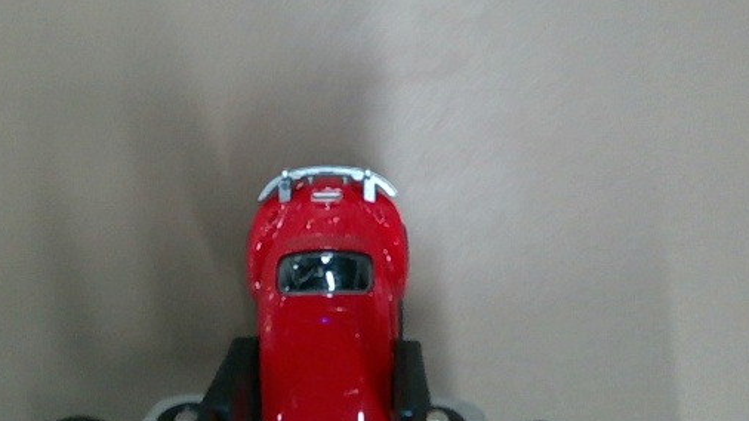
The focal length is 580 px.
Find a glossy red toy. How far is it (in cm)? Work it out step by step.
Location: (329, 234)
Endpoints: (261, 343), (393, 343)
Apparent size = 393 - 261 = 132 px
Real size ≈ 3.4 cm
Depth = focal length · real size / apparent size = 580 · 3.4 / 132 = 14.9 cm
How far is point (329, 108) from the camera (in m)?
0.179
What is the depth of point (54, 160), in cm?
17.3
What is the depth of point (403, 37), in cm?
17.8
